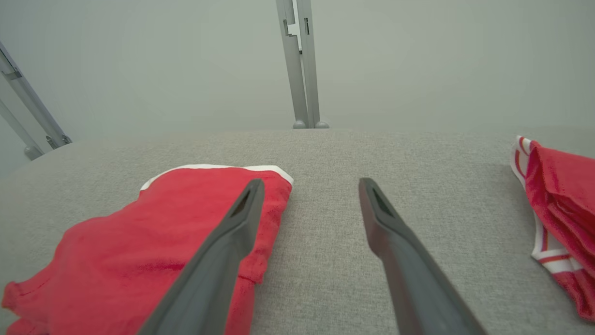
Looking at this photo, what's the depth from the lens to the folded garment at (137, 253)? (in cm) 15.5 cm from the camera.
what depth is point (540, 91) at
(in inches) 20.4 in or so.
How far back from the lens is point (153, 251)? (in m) About 0.157 m.
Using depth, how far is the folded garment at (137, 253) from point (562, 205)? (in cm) Somewhere around 30.2 cm.
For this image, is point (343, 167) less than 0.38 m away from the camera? yes
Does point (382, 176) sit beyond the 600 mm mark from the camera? no
